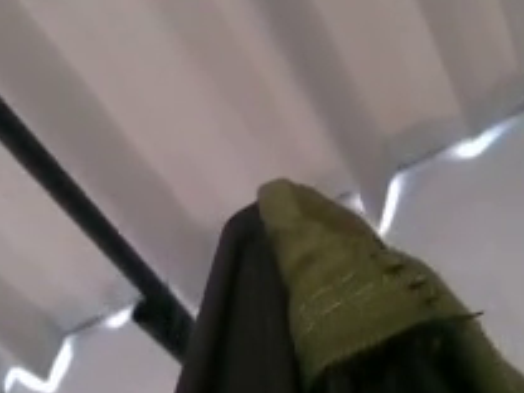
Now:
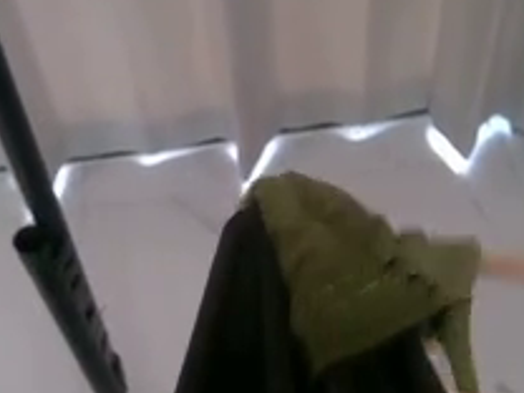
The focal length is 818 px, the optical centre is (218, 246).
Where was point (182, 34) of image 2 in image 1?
[274, 115]
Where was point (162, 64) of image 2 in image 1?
[267, 147]
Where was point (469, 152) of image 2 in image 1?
out of view
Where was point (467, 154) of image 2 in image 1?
out of view
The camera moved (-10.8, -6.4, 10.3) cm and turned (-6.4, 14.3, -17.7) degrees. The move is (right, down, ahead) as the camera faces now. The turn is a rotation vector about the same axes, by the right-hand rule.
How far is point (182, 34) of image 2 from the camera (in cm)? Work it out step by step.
Match in image 1: (274, 115)
Lens distortion: small
Corrected for the turn = (274, 115) rotated by (6.4, -14.3, 17.7) degrees = (123, 11)
Shift in x = 123 − 182 = -59 px
Pixels from centre = 123 − 218 = -95 px
Depth = (focal length × move right − pixels from centre × move ahead) ÷ shift = (818 × (-10.8) − (-95) × 10.3) ÷ (-59) = (-8834.4 − (-978.5)) ÷ (-59) = -7855.9 ÷ (-59) = 133.2 cm
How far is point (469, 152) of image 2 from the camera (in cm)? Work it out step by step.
Match in image 1: out of view, so can't triangulate
Estimated depth ≈ 150.9 cm
